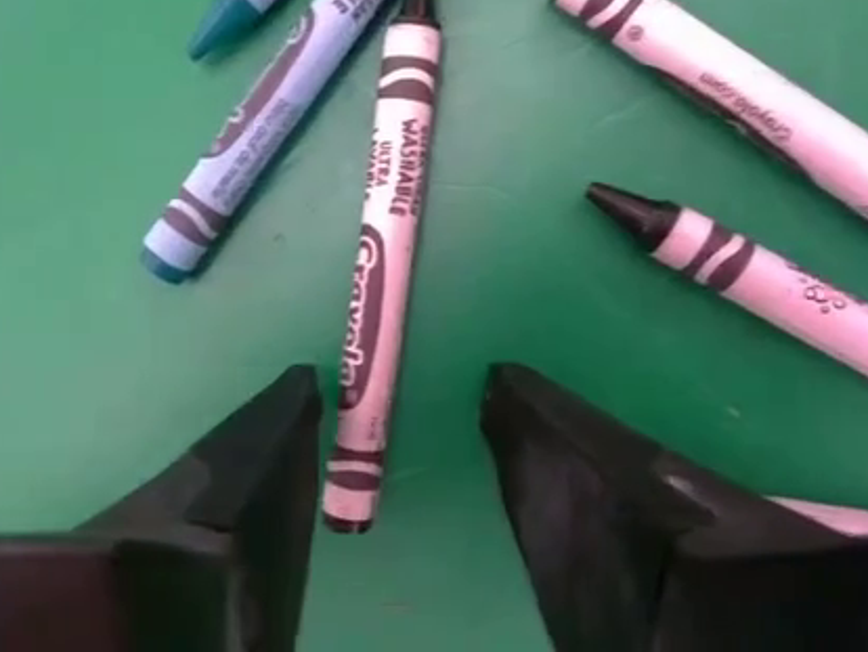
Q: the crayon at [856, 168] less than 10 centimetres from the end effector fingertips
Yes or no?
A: Yes
